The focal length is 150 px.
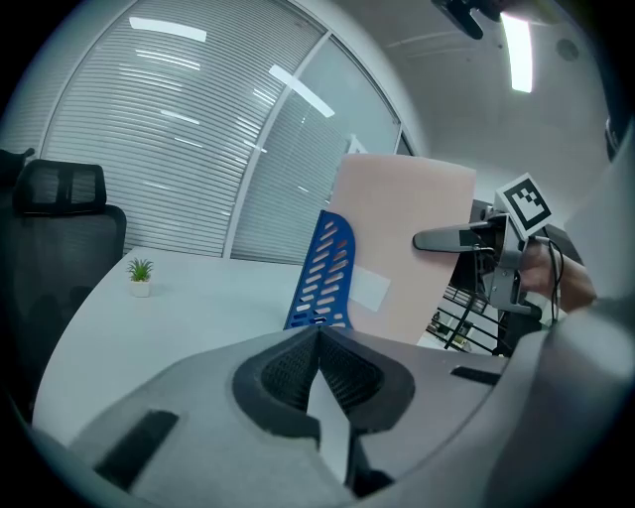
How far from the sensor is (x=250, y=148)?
581 mm

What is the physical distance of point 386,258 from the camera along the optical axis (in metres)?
0.217

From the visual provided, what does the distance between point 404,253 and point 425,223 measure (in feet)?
0.174

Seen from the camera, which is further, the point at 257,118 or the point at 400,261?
the point at 257,118

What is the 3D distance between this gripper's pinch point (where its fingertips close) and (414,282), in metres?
0.156

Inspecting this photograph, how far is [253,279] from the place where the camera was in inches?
22.83

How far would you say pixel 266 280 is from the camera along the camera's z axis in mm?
611

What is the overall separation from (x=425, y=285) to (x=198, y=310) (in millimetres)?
478

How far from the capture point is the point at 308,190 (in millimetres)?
851

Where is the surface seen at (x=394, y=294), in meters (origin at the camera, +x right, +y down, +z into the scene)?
(0.116, 0.063, 0.207)

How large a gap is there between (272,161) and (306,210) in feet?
1.125

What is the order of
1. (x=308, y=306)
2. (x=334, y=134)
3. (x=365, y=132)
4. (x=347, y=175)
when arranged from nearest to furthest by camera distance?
(x=347, y=175), (x=308, y=306), (x=334, y=134), (x=365, y=132)

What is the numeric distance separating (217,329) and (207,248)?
49.3 cm

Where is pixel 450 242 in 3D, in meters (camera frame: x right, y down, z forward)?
(0.164, -0.012, 0.147)

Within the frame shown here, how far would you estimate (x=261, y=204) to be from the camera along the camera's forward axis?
2.359ft

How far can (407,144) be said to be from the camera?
1422 millimetres

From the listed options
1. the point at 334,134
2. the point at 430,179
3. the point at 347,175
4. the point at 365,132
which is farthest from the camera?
the point at 365,132

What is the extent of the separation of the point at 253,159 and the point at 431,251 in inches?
29.76

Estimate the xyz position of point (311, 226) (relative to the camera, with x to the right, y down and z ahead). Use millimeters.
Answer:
(-41, -169, 959)

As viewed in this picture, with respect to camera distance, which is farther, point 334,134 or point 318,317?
point 334,134

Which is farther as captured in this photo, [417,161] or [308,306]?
[308,306]

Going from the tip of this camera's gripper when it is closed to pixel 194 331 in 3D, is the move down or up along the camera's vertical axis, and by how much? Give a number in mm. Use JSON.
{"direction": "down", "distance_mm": 115}

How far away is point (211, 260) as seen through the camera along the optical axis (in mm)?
598

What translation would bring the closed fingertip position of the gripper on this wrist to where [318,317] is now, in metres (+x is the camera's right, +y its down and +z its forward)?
(-0.005, 0.076, 0.172)

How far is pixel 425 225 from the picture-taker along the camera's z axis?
186 millimetres

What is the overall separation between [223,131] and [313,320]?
802 millimetres

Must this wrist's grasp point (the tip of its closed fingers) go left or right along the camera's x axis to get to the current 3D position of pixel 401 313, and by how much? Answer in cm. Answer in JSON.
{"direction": "right", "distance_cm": 11.8}
